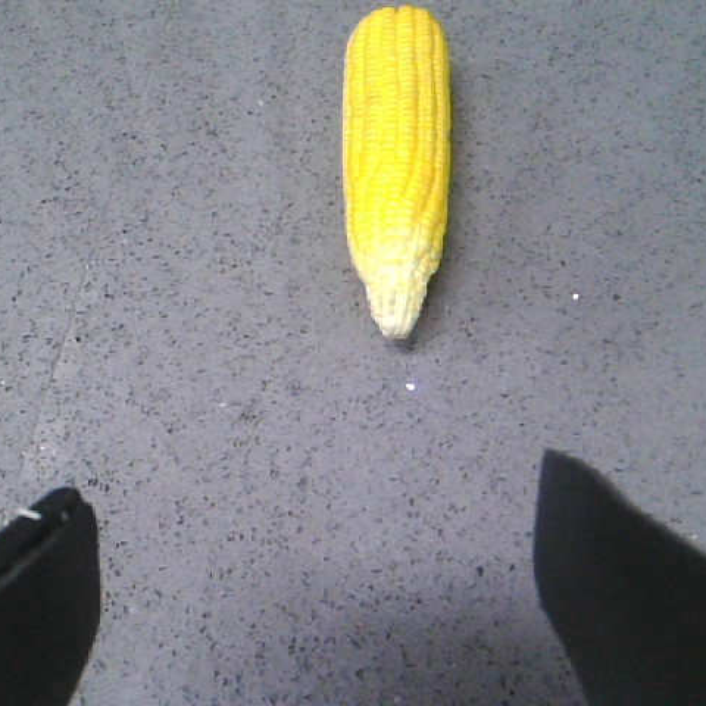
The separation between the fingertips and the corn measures 21.8 cm.
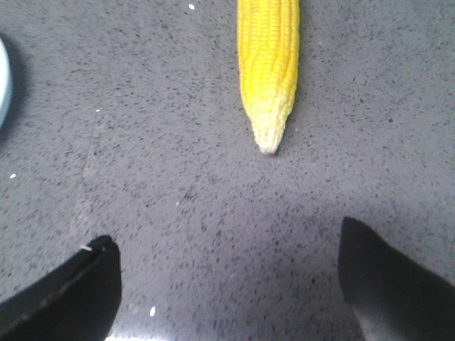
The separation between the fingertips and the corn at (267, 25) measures 19.9 cm.
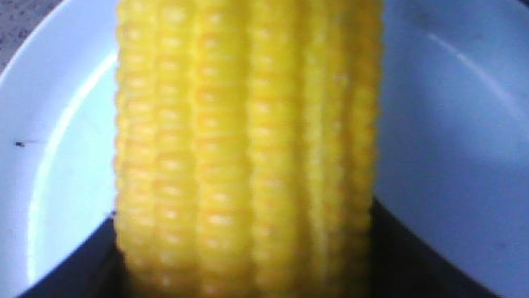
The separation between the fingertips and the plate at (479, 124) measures 6.6 cm.
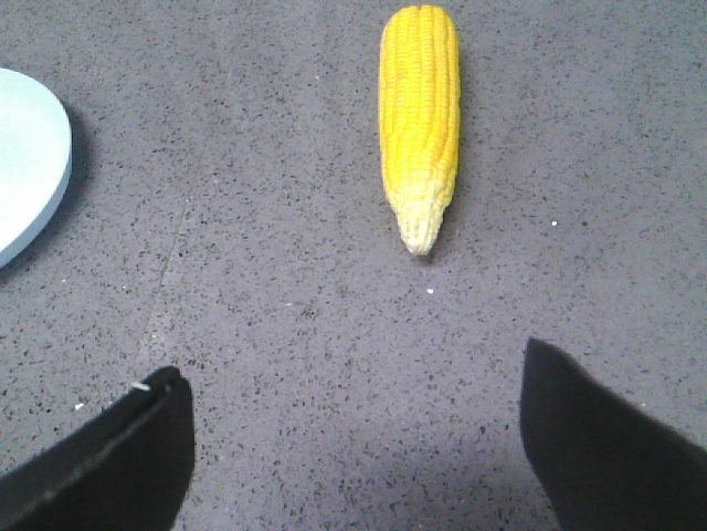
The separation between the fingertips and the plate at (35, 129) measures 34.0 cm.
